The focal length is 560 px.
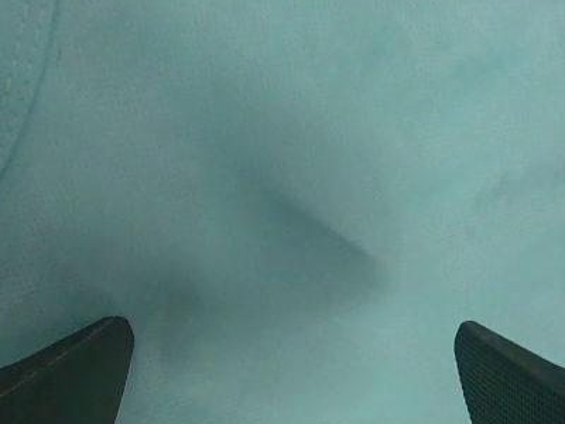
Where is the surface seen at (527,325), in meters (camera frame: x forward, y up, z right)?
(0.210, -0.044, 0.095)

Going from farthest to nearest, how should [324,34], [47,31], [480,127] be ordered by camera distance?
[480,127] > [324,34] > [47,31]

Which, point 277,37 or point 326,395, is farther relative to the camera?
point 326,395

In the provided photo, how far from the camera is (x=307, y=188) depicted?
0.533 ft

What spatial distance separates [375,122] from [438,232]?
0.04 meters

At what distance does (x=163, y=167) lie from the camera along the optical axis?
0.15m

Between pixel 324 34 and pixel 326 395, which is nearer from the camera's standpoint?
pixel 324 34

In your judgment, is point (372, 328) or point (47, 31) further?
point (372, 328)

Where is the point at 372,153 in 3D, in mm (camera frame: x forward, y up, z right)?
(167, 17, 27)

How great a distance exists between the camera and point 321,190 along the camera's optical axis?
0.539 feet

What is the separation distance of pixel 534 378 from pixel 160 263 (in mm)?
98

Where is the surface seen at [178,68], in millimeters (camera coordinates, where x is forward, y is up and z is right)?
(143, 36, -26)

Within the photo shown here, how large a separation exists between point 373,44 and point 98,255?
0.312ft

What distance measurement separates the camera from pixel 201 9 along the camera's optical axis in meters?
0.14

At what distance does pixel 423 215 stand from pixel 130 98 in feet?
0.32

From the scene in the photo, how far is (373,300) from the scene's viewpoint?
180 mm

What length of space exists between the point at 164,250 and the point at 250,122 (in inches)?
1.65

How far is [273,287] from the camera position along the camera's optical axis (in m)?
0.17

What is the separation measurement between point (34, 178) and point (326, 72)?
0.266 ft

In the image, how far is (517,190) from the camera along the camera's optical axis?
19.1 cm

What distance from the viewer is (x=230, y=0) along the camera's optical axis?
14.4 cm

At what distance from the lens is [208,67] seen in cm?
14.5

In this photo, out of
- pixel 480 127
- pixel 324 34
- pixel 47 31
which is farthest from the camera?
pixel 480 127
